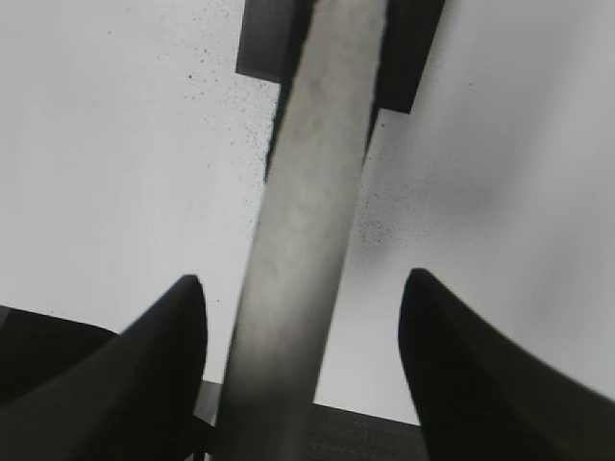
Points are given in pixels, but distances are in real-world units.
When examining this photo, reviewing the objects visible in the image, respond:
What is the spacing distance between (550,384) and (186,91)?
0.183 m

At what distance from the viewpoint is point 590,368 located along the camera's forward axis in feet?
0.870

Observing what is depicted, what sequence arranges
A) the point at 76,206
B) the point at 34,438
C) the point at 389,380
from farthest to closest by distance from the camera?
the point at 389,380 → the point at 76,206 → the point at 34,438

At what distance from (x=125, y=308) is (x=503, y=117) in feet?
0.719

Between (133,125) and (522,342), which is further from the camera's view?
(522,342)

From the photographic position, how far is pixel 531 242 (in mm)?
232

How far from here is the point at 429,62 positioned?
0.653ft

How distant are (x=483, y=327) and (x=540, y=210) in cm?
15.5

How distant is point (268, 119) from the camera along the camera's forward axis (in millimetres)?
214

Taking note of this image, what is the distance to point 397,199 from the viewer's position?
0.744ft

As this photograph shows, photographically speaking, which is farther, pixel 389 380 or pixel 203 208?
pixel 389 380

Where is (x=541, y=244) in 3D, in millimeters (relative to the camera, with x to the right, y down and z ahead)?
(114, 15, 232)

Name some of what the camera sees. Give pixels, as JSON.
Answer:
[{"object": "knife handle", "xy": [307, 183]}]

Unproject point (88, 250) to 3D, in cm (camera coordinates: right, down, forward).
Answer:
(-11.6, 2.0, 25.1)

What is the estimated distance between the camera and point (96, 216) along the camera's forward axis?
0.792 feet

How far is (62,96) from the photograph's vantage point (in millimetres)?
215

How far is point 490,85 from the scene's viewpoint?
20.1 centimetres

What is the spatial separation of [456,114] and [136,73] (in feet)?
0.465
